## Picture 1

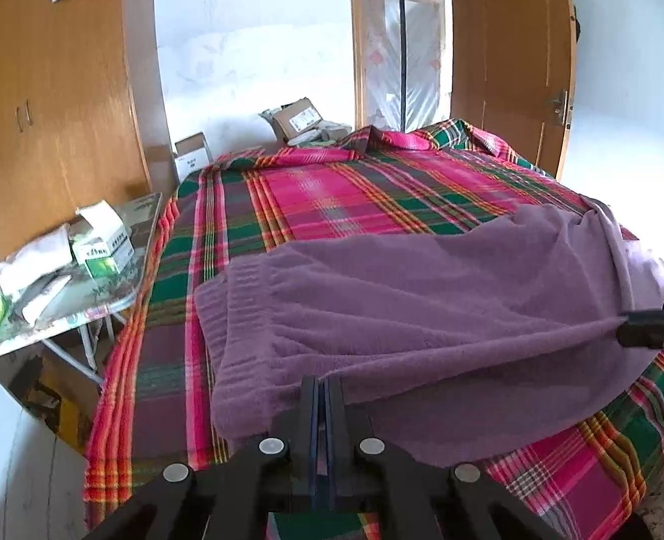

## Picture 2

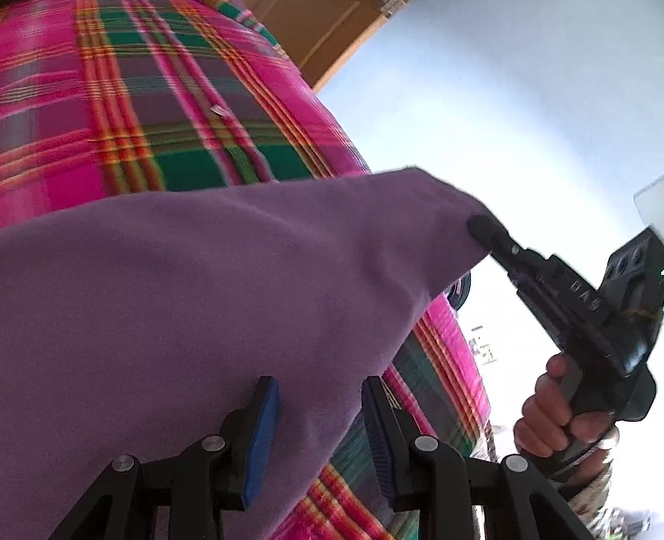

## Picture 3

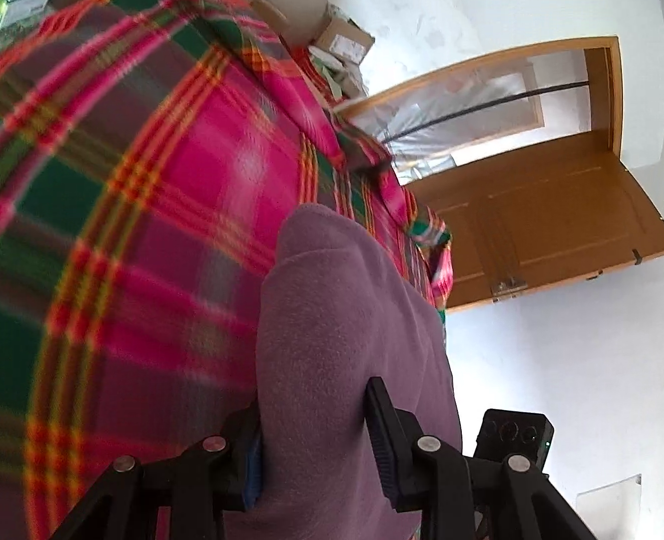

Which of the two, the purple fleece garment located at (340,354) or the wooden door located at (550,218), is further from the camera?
The wooden door.
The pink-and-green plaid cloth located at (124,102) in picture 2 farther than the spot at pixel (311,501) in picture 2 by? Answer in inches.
1.4 inches.
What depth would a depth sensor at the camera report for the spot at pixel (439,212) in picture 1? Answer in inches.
14.1 inches.
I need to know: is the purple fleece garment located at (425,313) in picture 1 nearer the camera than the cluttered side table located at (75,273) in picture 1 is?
Yes.
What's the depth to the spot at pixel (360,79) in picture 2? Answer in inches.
48.7 inches.
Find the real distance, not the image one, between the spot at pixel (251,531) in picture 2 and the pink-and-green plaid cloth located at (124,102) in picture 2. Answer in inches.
9.6 inches.
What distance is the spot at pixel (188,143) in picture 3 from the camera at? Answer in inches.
6.5 inches.
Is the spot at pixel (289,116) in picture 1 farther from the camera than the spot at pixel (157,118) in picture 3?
Yes.
